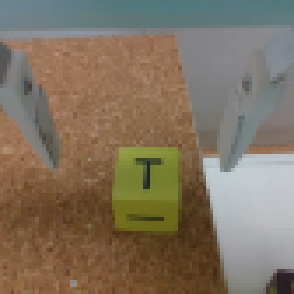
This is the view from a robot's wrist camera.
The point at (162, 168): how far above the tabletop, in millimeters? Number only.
35
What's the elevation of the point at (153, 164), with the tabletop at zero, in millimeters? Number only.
35
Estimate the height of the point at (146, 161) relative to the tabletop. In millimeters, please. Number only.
35
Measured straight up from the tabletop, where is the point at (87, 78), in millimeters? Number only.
0
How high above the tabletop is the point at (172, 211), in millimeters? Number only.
23
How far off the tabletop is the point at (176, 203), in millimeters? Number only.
31
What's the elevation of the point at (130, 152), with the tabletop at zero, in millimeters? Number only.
35
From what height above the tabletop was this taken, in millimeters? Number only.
192
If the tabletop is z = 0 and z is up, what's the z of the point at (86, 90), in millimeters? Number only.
0
